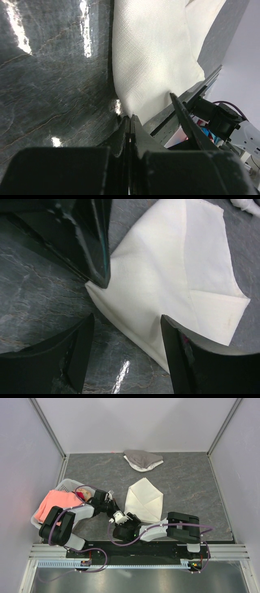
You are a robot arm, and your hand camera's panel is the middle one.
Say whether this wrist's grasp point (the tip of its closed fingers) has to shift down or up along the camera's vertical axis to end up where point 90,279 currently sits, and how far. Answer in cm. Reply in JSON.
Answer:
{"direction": "up", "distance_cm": 3.4}

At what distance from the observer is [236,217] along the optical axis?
1.233 ft

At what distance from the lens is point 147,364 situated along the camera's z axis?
7.12 inches

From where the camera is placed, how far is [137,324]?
16.6 cm

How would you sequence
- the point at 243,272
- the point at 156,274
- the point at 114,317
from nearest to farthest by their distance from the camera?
the point at 114,317
the point at 156,274
the point at 243,272

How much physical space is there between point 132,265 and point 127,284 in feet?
0.075

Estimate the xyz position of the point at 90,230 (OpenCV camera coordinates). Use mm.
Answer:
(-23, -39, 93)

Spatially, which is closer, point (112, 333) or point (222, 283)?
point (112, 333)

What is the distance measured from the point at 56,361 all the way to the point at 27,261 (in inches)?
3.95

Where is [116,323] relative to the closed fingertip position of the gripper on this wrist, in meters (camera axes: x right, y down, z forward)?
(-0.011, 0.007, 0.013)

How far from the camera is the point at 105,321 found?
16.3 centimetres

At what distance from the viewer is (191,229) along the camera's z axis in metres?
0.266

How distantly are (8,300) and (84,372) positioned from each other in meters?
0.081

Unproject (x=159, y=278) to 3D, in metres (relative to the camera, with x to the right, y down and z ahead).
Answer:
(0.037, -0.023, 0.194)

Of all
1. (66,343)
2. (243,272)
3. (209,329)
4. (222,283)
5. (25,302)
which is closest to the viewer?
(66,343)

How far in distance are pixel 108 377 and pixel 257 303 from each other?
0.392 metres

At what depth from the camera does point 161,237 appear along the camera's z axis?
213mm

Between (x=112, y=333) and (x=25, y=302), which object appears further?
(x=112, y=333)

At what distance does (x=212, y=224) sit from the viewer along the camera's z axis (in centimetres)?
30.5

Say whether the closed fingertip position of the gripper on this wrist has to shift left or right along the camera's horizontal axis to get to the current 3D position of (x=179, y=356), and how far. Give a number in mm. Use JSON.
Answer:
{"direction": "right", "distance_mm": 33}

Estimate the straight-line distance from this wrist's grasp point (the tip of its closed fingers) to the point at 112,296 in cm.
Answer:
2.5

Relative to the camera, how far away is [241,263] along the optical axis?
1.163 feet

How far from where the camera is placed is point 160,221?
0.217 m

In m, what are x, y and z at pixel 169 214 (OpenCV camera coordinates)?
(0.058, -0.119, 0.230)

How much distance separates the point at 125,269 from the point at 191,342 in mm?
103

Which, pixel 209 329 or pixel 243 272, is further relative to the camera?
pixel 243 272

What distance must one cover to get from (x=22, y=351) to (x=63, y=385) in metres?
0.027
